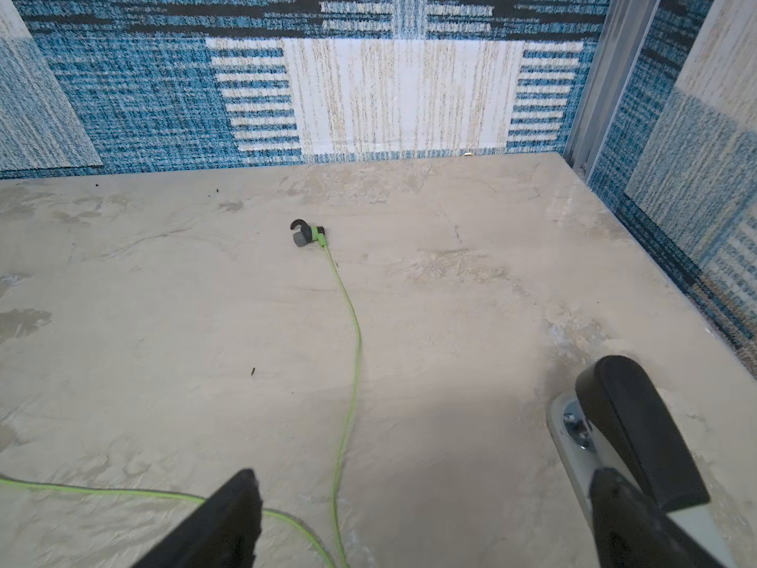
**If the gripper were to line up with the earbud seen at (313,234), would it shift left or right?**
left

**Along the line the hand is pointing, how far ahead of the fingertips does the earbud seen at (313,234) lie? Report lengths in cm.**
23.7

